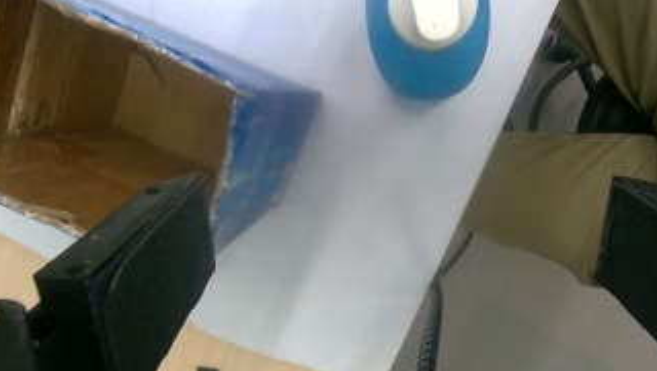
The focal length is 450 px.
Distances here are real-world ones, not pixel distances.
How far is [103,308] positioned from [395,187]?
30.9cm

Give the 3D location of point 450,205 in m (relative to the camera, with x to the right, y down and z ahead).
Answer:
(0.099, 0.016, 0.357)

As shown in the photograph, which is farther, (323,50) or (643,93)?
(643,93)

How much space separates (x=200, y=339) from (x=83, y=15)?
0.312 m

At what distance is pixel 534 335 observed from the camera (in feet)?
3.285

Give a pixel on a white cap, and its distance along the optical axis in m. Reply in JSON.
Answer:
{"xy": [432, 3], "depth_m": 0.148}

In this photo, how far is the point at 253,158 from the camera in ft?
0.766

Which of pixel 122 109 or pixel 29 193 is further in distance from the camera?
pixel 122 109

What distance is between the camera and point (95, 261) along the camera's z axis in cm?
6.7

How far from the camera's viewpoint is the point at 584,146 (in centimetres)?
48.2

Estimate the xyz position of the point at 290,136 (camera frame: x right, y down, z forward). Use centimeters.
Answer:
(-2.5, -3.4, 30.4)

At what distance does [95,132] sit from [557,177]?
44.6 centimetres

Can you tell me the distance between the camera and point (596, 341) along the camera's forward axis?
0.984 metres

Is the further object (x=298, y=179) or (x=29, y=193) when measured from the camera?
(x=298, y=179)

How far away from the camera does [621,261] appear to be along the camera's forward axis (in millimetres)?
87

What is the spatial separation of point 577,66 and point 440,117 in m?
0.630

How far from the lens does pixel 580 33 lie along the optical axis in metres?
0.466

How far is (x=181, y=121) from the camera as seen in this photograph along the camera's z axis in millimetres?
373
